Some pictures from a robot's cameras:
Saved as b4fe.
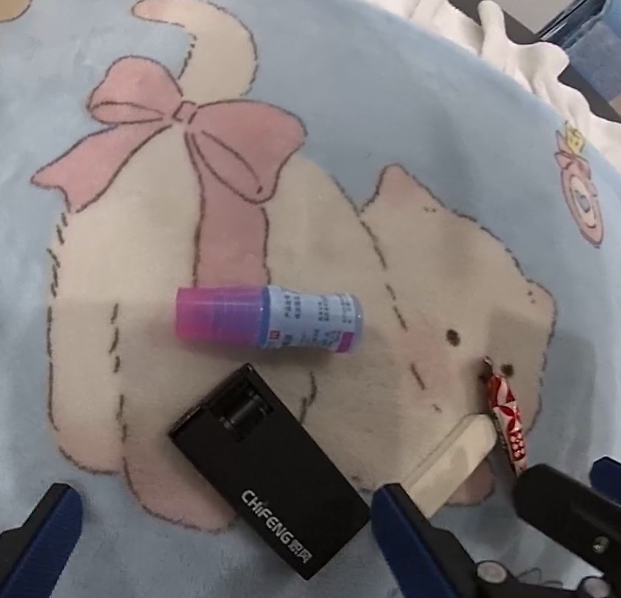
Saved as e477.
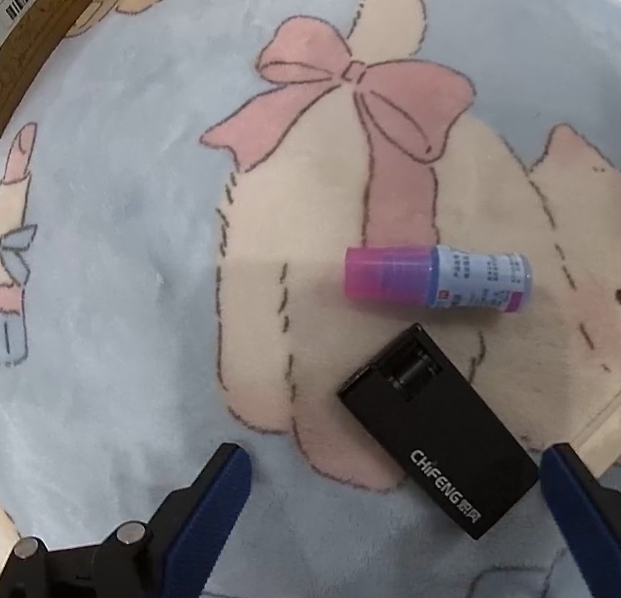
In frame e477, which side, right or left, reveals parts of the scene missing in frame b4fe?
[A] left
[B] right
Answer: [A] left
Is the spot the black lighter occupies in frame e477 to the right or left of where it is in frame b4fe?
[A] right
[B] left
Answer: [A] right
